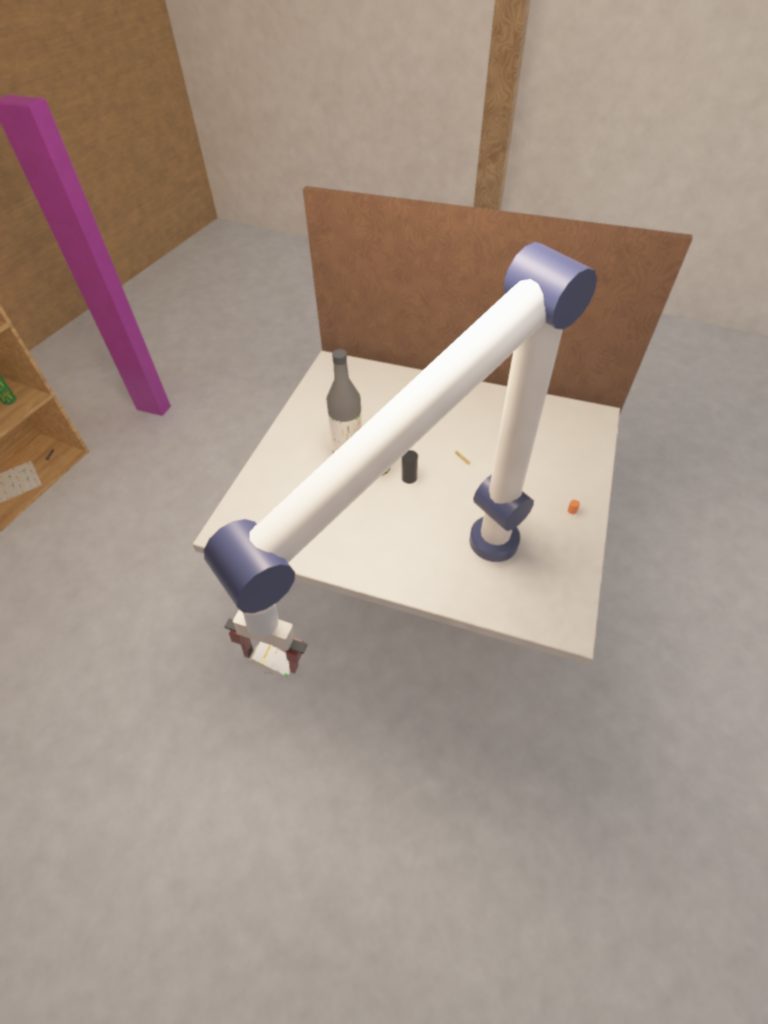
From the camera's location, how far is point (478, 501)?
1088mm

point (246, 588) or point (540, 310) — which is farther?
point (540, 310)

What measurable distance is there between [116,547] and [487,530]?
1614 millimetres

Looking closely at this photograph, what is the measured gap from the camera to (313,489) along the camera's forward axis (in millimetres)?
674

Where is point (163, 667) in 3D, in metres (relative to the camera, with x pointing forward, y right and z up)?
(1.846, -0.731, -0.516)

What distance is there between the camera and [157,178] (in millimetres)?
3347

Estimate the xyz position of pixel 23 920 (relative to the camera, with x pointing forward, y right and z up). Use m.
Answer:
(1.427, -0.924, -1.047)

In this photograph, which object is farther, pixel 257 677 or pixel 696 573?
pixel 696 573

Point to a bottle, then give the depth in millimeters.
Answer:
(343, 403), 1191 millimeters

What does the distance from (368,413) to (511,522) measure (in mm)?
564

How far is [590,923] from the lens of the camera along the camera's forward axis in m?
1.404

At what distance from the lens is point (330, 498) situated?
674mm

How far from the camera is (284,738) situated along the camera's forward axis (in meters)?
1.698

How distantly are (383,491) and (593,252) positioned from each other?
69.9 cm

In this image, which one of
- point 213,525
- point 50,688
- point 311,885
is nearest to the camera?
point 213,525

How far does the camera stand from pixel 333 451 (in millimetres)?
1326

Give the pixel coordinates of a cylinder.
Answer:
[409, 467]

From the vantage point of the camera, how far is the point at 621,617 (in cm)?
193.3

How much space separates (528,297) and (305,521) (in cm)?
39.5
